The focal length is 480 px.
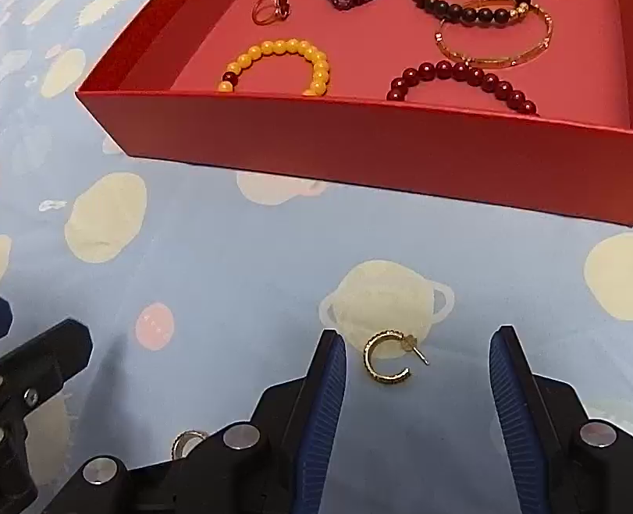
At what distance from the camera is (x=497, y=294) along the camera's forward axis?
15.3 cm

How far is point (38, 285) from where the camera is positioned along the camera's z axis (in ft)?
0.72

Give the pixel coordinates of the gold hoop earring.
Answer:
(389,357)

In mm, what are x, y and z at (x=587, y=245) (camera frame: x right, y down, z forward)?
(94, -3, 150)

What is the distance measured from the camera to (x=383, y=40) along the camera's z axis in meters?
0.23

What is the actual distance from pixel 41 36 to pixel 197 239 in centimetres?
33.3

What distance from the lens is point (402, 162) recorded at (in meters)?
0.16

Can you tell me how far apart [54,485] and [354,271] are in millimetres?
159

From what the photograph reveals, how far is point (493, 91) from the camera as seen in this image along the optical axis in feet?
0.62

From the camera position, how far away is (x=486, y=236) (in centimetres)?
16.3

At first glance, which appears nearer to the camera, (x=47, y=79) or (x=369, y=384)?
(x=369, y=384)

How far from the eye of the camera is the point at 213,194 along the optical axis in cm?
20.9

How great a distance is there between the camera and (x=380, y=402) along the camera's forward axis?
0.15 meters

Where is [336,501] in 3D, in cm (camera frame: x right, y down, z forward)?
(0.3, 7.7, 13.9)

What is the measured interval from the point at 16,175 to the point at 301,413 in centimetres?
27.4

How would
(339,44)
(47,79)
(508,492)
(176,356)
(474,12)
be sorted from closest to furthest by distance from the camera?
(508,492)
(176,356)
(474,12)
(339,44)
(47,79)

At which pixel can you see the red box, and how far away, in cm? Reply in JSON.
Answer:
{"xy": [382, 161], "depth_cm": 16.6}

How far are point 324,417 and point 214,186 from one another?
0.451 ft
